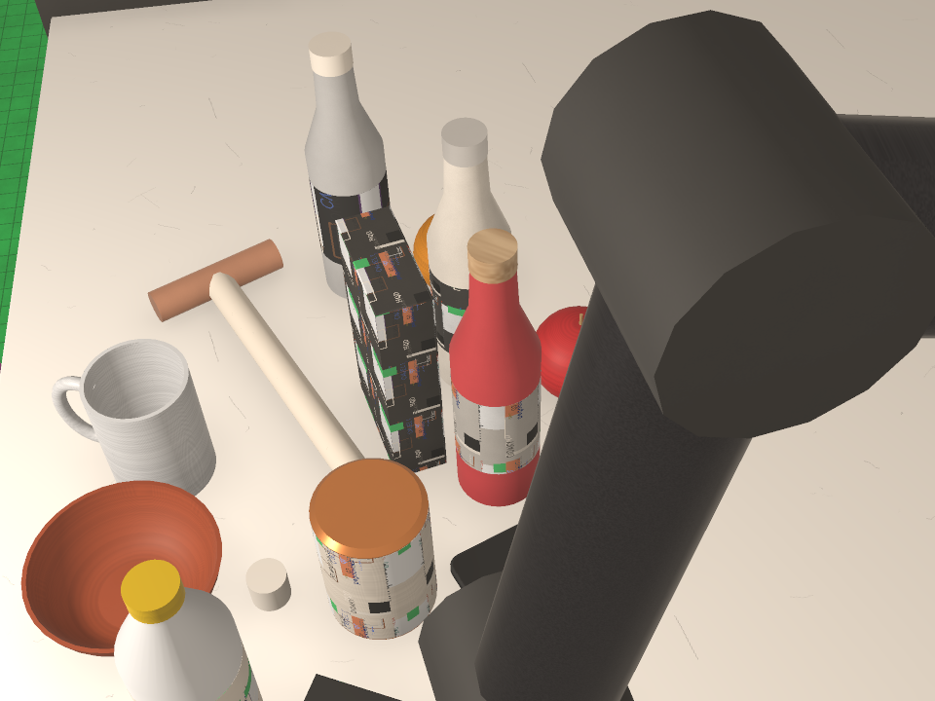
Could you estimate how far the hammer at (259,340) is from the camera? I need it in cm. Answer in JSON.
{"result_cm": 97.4}

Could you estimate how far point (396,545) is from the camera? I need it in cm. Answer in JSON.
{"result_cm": 75.1}

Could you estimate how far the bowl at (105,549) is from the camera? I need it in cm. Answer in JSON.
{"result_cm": 87.1}

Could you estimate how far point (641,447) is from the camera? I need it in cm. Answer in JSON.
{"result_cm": 45.1}

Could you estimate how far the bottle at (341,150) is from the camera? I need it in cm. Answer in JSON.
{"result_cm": 92.0}

